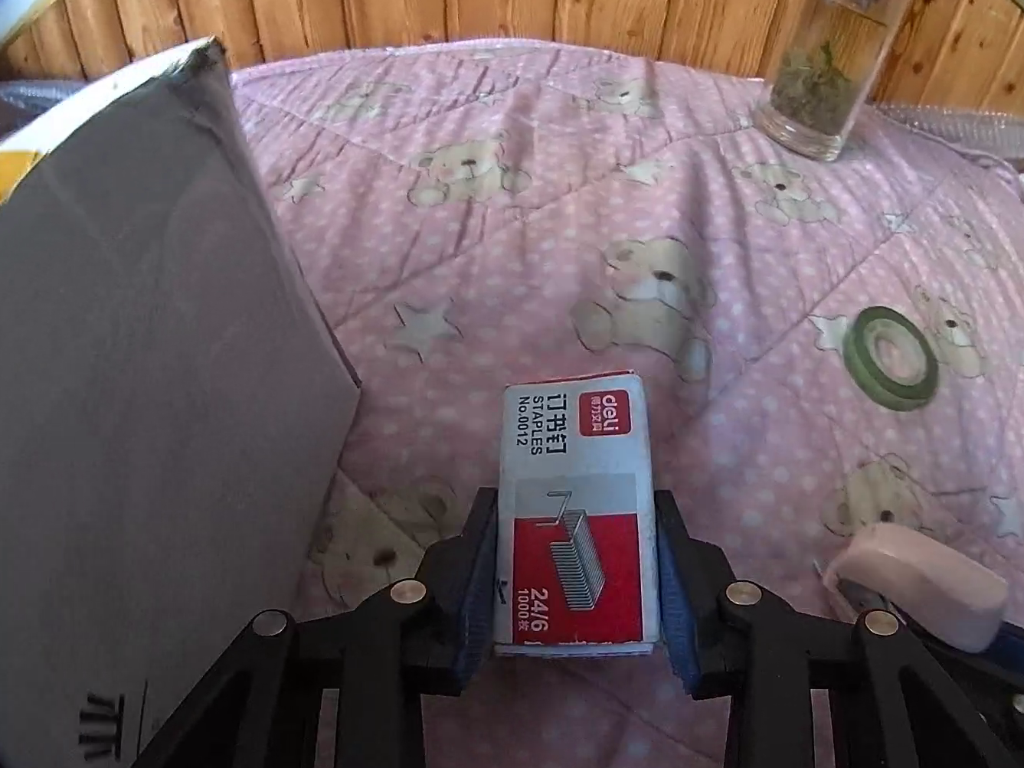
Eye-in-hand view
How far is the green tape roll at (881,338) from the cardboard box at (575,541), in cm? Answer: 15.9 cm
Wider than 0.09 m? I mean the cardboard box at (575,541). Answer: no
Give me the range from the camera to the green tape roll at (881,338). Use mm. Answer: 173 mm
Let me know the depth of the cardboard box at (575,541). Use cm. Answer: 10.8 cm
